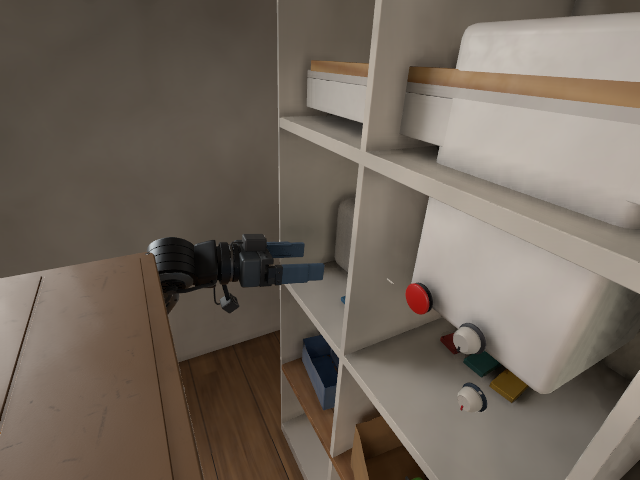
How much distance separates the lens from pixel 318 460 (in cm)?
155.5

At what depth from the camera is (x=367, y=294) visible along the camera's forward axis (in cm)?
87.8

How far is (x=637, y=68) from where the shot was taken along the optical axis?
36.5 cm

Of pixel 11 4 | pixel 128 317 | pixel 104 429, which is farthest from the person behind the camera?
pixel 11 4

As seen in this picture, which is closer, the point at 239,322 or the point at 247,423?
the point at 247,423

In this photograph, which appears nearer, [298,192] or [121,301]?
[121,301]

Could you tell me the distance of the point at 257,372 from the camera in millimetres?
2045

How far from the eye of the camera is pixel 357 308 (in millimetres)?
884

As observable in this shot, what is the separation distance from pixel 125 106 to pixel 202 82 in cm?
32.9

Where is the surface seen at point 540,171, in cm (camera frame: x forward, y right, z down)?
(47.2, 30.4, -9.4)

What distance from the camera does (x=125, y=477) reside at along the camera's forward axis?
0.628 feet

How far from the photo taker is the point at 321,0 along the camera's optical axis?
94.4cm

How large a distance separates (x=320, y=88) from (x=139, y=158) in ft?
3.20

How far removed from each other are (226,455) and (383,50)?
1772mm

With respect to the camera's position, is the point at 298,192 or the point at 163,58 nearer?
the point at 298,192

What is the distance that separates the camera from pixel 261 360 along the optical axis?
212.7 cm

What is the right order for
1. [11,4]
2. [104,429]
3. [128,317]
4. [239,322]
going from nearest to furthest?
[104,429] < [128,317] < [11,4] < [239,322]

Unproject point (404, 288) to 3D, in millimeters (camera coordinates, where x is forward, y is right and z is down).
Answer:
(943, 232, 133)

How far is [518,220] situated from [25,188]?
170.6cm

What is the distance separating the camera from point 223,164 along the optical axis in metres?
1.69

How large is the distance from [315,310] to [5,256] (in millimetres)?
1343

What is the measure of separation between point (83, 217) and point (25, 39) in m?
0.67

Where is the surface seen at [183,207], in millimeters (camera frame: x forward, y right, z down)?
(1691, -673, -160)
